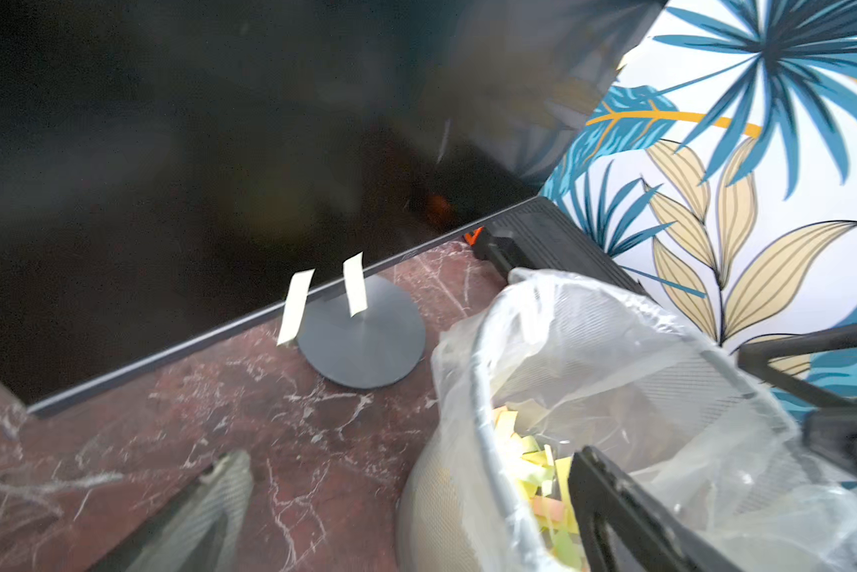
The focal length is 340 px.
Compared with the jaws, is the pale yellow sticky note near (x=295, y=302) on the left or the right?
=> Should be left.
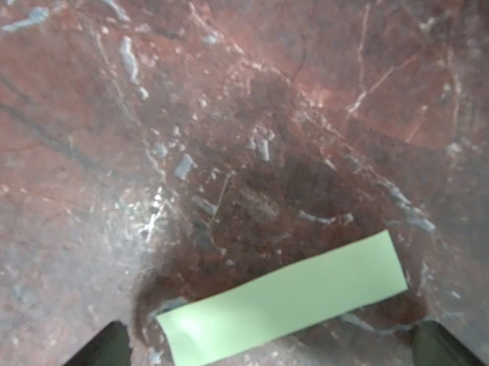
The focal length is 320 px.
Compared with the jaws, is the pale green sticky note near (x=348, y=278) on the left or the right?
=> Should be right.
